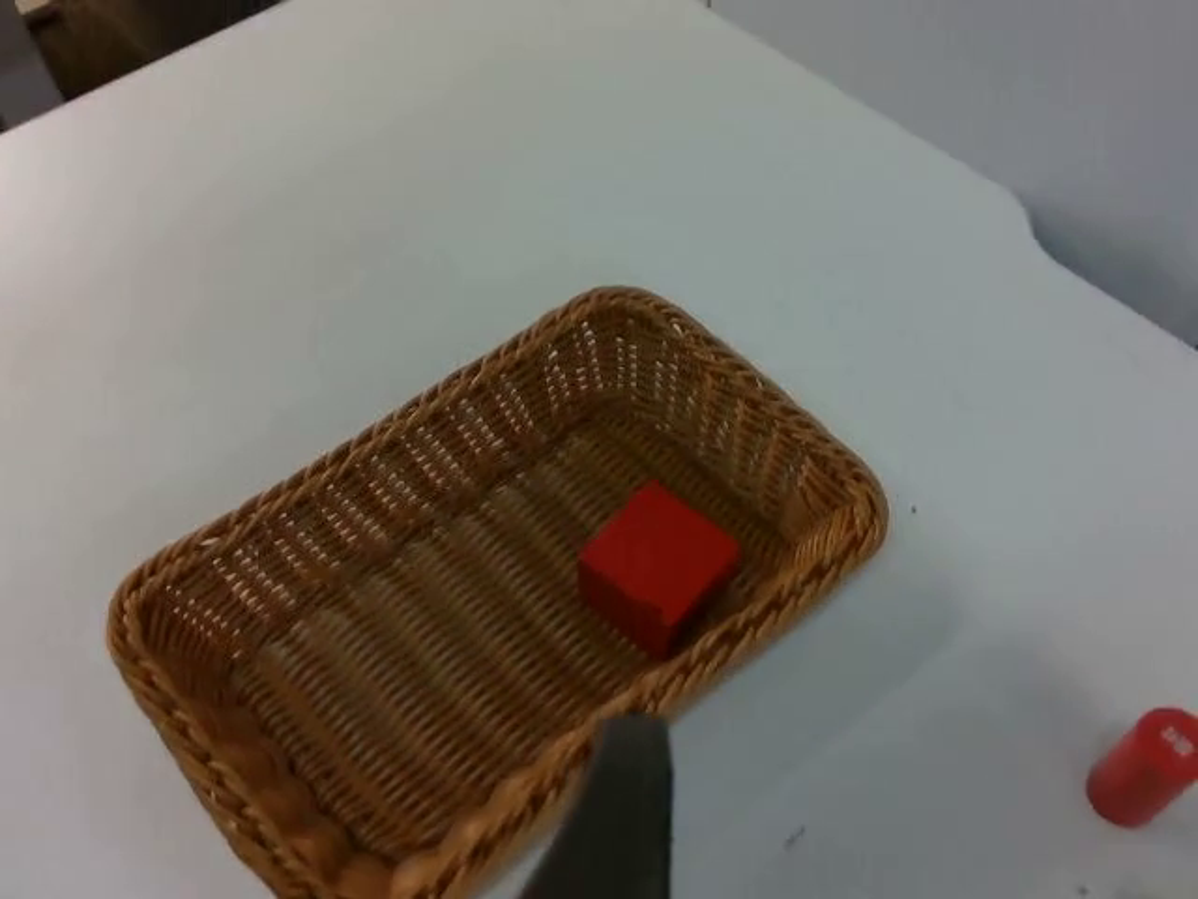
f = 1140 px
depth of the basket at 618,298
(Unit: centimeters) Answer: 55.9 centimeters
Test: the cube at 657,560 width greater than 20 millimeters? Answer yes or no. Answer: yes
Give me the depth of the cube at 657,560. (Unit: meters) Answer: 0.474 meters
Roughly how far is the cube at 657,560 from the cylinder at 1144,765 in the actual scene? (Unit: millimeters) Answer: 199 millimeters
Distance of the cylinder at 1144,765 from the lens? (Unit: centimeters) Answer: 43.2 centimeters
